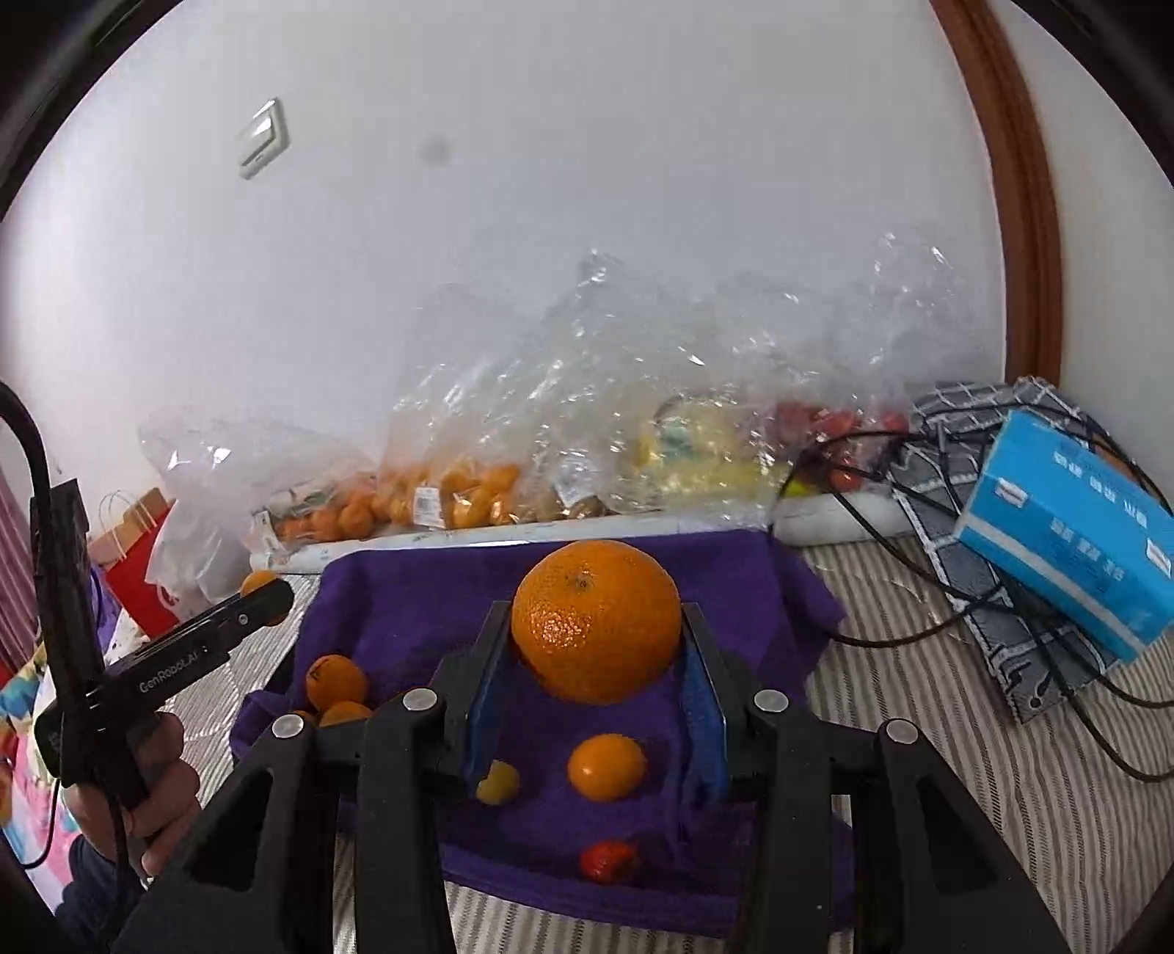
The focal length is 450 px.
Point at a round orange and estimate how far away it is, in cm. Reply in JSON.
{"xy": [596, 610], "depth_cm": 9.8}
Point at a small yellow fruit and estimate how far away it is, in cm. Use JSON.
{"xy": [499, 787], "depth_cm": 17.8}
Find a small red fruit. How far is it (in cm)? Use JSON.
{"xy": [609, 862], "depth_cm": 13.3}
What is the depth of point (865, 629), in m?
0.217
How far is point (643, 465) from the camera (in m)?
0.323
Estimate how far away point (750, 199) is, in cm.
31.7
